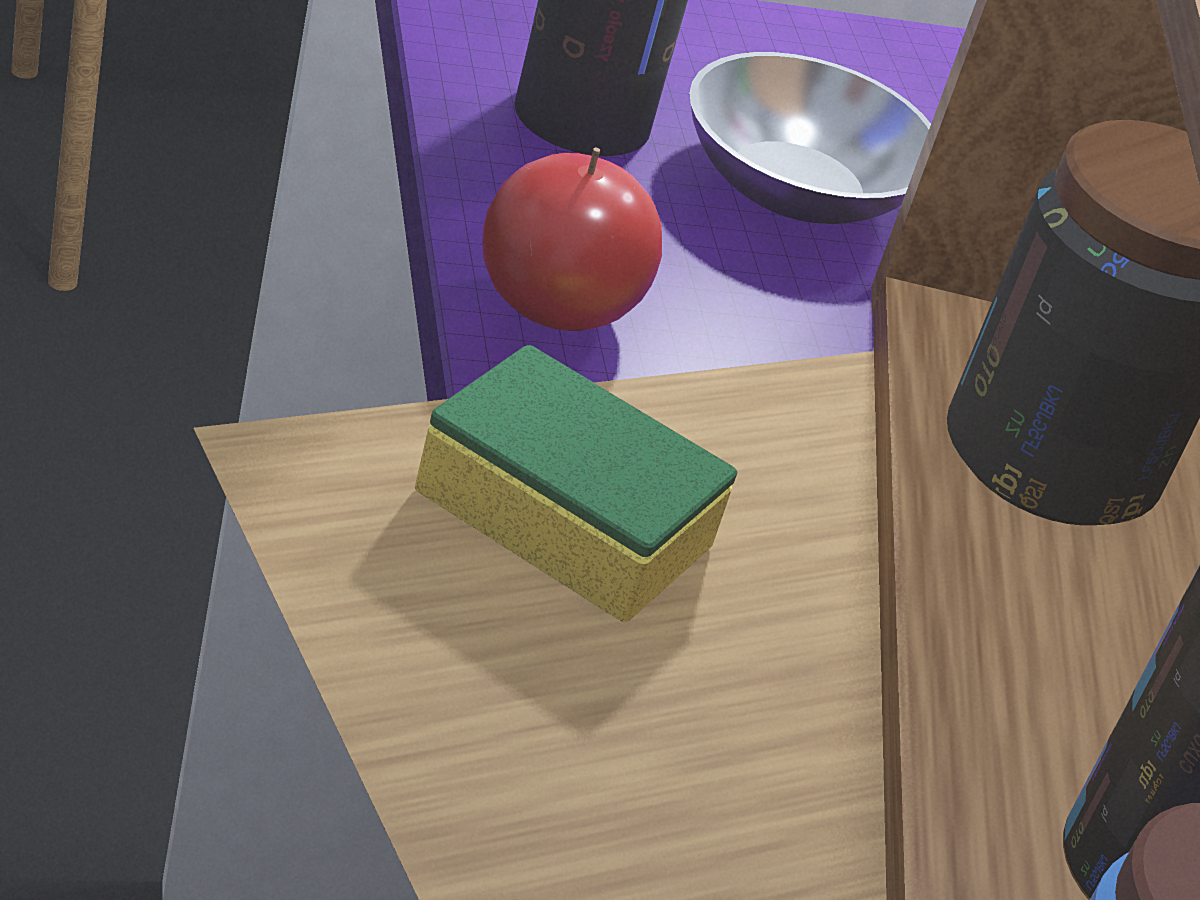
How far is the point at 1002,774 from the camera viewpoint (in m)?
0.718

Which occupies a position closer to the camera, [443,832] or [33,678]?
[443,832]

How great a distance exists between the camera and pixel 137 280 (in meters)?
2.286

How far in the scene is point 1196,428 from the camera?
88.9cm

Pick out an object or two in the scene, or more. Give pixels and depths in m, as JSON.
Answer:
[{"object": "bowl", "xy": [807, 135], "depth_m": 1.016}]

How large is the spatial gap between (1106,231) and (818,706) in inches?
7.10

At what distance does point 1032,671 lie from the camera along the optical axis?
2.488ft

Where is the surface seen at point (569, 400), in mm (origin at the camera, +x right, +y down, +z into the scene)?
(-10, -17, 783)

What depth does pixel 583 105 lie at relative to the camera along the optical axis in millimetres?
961

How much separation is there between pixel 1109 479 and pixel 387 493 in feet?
0.816

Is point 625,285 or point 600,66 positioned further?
point 600,66

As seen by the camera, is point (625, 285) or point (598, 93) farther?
point (598, 93)

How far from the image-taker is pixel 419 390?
1.434m

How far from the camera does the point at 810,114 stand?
1.018 m

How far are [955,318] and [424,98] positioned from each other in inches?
9.63

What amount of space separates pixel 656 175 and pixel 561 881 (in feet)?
1.284

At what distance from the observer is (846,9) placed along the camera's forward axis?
1.299 metres

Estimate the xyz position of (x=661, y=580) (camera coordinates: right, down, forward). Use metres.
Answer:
(0.020, 0.043, 0.763)
